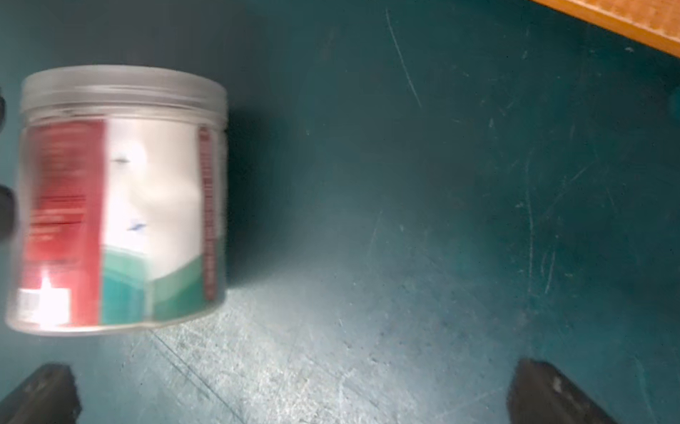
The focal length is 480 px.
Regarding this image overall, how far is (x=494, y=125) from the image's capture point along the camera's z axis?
0.671 ft

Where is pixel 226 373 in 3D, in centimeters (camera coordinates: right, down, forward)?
(-5.4, 6.8, 23.3)

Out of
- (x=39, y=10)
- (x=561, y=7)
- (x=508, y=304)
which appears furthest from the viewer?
(x=39, y=10)

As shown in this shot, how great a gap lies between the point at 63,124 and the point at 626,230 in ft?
0.681

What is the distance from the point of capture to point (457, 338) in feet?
0.682

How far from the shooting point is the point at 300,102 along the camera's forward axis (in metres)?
0.226

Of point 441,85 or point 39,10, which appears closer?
point 441,85

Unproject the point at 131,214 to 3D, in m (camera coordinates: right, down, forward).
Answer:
(-0.073, 0.000, 0.163)

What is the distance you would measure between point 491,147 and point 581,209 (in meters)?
0.038

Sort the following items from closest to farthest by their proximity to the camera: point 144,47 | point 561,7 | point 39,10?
point 561,7 < point 144,47 < point 39,10

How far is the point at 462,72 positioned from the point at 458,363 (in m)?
0.110

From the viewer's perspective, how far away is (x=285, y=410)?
0.225m

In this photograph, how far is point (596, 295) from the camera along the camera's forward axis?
196 mm

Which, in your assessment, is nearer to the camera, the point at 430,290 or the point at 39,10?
the point at 430,290

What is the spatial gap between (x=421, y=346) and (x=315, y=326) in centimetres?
4.5

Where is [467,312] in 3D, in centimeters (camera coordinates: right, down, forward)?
(4.9, 3.5, 20.7)

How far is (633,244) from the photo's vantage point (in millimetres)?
193

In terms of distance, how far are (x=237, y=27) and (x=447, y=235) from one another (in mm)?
139

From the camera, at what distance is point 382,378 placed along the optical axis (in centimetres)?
21.5

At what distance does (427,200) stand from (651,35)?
9.6 centimetres

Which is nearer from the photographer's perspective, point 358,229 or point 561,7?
point 561,7

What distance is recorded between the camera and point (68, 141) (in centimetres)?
15.8

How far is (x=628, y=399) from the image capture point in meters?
0.194
